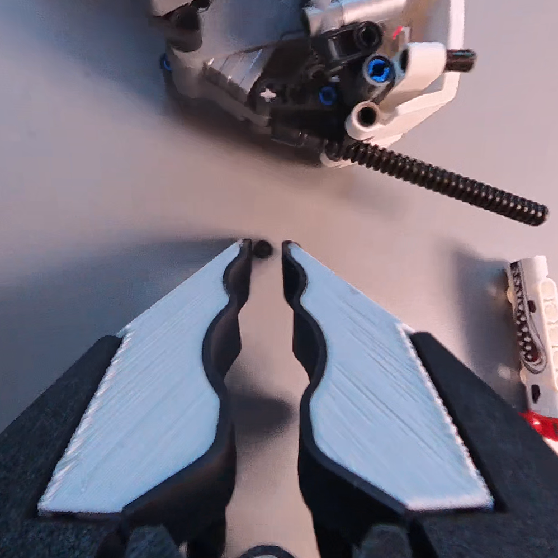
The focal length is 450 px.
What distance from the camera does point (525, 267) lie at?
16.3 cm

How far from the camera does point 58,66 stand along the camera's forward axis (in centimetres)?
14.8

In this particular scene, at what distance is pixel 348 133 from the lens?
132mm

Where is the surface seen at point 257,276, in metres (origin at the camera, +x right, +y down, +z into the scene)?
(-0.008, -0.001, 0.155)

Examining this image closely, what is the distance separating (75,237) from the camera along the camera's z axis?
0.141m

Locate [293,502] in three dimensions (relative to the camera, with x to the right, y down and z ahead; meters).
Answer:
(0.005, 0.074, 0.146)

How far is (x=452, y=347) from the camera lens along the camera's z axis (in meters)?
0.171

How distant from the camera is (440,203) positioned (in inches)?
7.05

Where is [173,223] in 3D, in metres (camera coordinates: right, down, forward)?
(-0.035, -0.018, 0.150)

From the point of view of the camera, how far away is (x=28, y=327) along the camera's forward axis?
133 mm

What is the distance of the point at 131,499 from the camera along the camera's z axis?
2.48 inches

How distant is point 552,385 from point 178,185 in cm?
14.8

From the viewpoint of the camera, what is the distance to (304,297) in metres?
0.108
